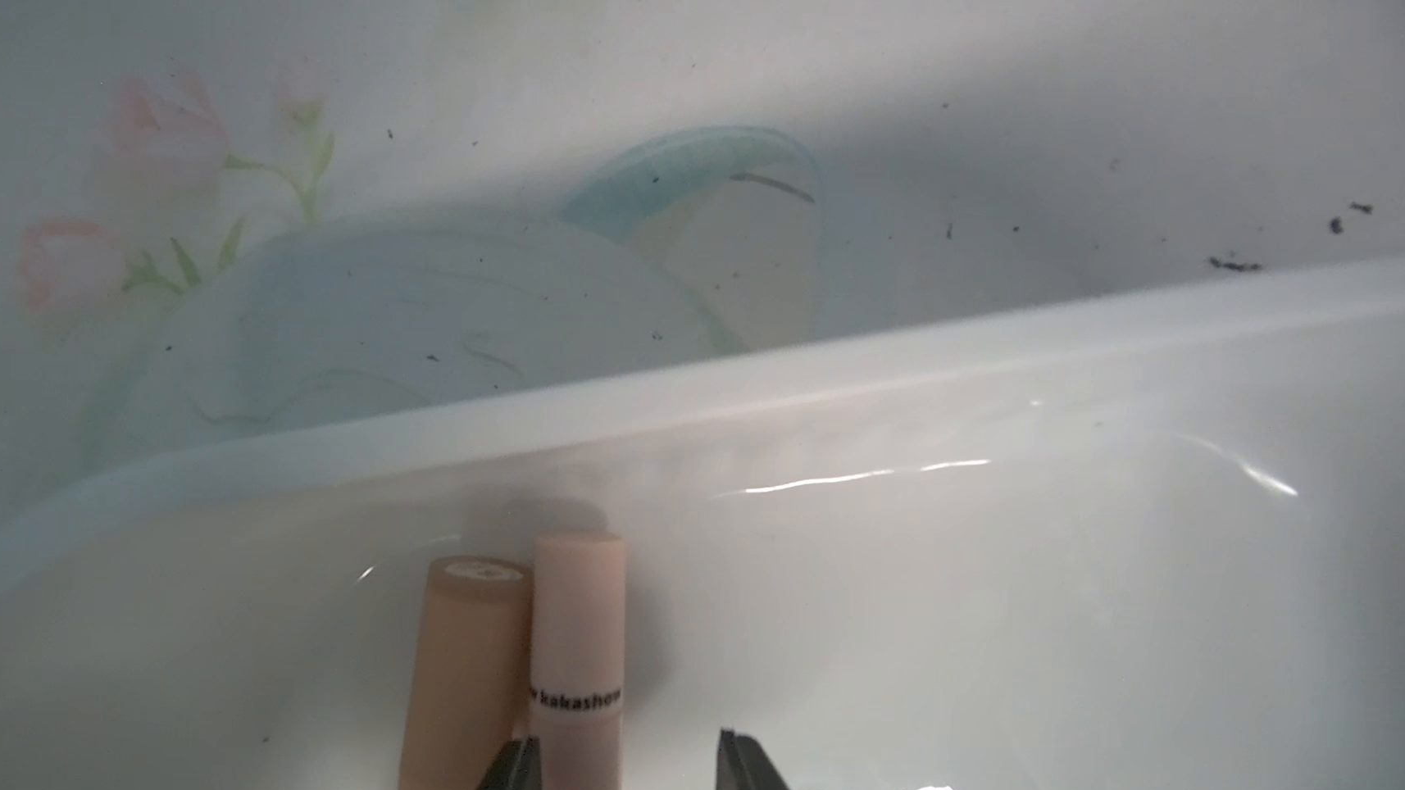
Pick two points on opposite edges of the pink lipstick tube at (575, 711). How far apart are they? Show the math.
Real span ≈ 1.8 cm
Edge pixels: (530, 710), (622, 713)
Span in pixels = sqrt((622 - 530)^2 + (713 - 710)^2) = 92 px
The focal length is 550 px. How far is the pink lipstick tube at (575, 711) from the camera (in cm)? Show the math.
Distance from the camera = focal length * real span / span in pixels = 550 * 1.8 / 92 = 10.8 cm
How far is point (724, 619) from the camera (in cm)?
11.8
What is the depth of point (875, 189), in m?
0.121
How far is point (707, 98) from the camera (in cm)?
12.3
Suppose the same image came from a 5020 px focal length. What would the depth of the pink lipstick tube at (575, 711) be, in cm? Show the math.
Distance from the camera = focal length * real span / span in pixels = 5020 * 1.8 / 92 = 98.2 cm
